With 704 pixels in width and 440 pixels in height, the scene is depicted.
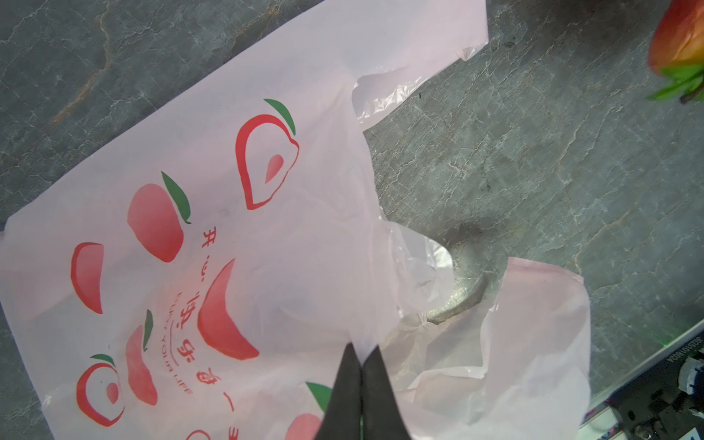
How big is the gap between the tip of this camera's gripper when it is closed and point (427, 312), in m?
0.188

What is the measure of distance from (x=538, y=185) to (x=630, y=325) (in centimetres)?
17.5

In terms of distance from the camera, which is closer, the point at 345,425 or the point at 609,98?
the point at 345,425

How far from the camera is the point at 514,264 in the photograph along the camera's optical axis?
28.8 cm

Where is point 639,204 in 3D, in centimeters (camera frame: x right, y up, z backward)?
(31.2, 1.3, -27.0)

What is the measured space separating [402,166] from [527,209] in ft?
0.461

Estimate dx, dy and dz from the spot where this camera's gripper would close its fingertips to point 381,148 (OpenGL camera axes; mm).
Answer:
(29, 117, -161)

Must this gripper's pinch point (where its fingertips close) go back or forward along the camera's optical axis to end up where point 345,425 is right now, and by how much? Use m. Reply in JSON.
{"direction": "back", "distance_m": 0.033}

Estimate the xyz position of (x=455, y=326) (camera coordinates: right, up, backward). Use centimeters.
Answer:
(10.3, -10.5, -25.3)

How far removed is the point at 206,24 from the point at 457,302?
36.9 centimetres

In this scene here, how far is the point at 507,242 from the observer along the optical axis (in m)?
0.263

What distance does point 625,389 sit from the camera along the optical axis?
0.263 meters

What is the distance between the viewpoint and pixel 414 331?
0.829 ft

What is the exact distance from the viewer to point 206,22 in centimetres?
24.8

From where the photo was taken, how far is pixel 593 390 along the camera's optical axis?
0.262m

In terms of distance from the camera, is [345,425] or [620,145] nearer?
[345,425]

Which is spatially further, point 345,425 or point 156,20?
point 156,20

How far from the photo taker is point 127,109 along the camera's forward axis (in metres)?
0.244

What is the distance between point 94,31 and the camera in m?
0.243

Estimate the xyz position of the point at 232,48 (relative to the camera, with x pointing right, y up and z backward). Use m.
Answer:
(-0.124, 0.160, -0.249)

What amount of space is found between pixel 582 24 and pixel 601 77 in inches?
2.31

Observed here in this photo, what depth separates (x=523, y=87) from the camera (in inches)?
10.39

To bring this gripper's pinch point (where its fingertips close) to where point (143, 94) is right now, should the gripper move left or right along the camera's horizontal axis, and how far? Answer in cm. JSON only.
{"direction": "left", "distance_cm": 20.9}

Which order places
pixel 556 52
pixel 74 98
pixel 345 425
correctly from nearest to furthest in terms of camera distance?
pixel 345 425 → pixel 74 98 → pixel 556 52

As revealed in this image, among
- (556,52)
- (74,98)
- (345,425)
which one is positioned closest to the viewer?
(345,425)

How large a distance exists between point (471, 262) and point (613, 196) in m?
0.172

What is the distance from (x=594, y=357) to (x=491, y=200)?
194 millimetres
